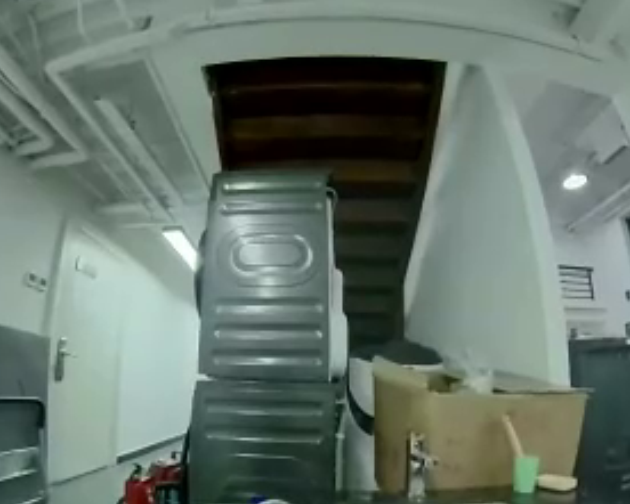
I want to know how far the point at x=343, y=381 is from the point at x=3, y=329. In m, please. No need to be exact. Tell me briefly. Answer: Straight line: 1.8 m.
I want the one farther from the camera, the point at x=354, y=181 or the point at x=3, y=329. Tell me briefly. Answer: The more distant is the point at x=354, y=181.
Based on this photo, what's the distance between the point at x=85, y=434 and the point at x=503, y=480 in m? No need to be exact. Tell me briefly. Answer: Just about 2.8 m.
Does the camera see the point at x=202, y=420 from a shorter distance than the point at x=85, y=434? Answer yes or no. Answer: Yes.
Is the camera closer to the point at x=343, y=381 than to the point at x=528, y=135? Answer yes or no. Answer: Yes.
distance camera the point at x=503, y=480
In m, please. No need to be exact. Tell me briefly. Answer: It's roughly 0.8 m from the lens.
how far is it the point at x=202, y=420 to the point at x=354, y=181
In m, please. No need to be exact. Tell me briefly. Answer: Just about 1.6 m.
